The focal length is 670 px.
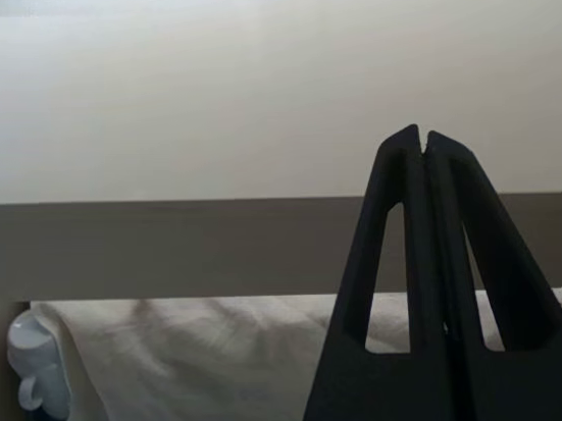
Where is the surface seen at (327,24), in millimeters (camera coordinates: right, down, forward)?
(36, -141, 503)

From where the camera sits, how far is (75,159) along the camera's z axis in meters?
0.421

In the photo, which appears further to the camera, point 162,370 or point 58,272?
point 162,370

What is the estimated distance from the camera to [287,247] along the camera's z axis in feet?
1.335

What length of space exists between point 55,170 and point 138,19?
172 mm

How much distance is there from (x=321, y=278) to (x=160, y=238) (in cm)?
10.2

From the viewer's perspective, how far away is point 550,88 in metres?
0.427

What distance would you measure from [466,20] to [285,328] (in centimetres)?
36.8

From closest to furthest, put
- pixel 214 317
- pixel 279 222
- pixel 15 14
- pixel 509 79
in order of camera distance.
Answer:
pixel 279 222 < pixel 509 79 < pixel 15 14 < pixel 214 317

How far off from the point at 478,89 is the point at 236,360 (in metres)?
0.419

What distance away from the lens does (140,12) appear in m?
0.539

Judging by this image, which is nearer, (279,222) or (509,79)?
(279,222)

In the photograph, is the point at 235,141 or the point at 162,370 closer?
the point at 235,141

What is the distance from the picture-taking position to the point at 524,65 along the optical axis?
1.464 ft

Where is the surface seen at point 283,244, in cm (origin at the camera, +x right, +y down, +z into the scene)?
(0.2, 2.0, 40.6)

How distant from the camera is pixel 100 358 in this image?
728mm

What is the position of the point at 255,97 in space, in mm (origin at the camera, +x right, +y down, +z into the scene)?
(-16, -76, 448)

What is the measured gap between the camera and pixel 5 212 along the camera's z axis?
0.405 metres

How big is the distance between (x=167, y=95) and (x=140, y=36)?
83 millimetres

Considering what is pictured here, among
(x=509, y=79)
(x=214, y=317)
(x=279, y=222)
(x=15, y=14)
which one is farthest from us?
(x=214, y=317)

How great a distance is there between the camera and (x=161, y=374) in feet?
2.416

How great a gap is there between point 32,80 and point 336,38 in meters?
0.215

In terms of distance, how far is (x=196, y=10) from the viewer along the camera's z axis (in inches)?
21.06
